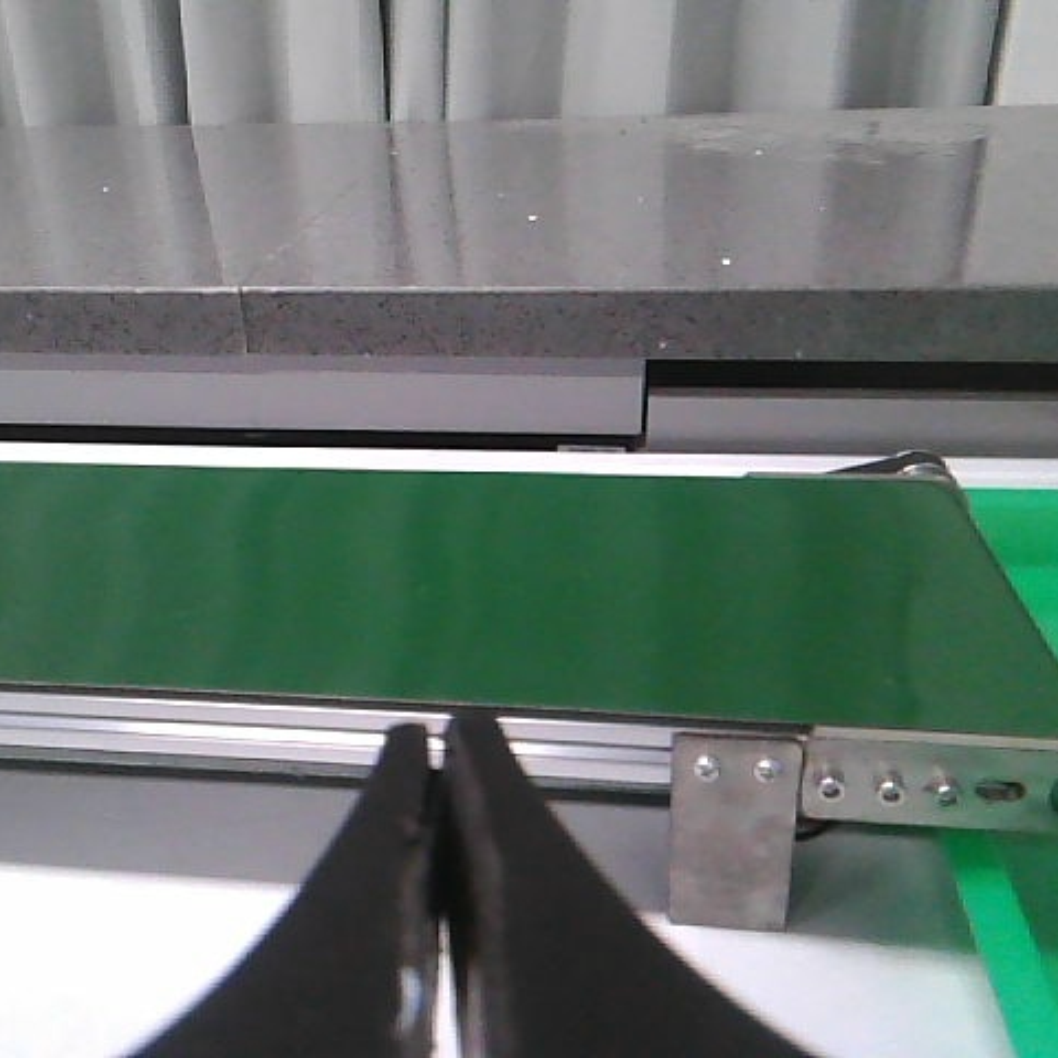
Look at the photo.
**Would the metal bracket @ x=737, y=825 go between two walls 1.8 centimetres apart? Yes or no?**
no

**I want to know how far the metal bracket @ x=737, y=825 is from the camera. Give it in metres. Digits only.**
0.300

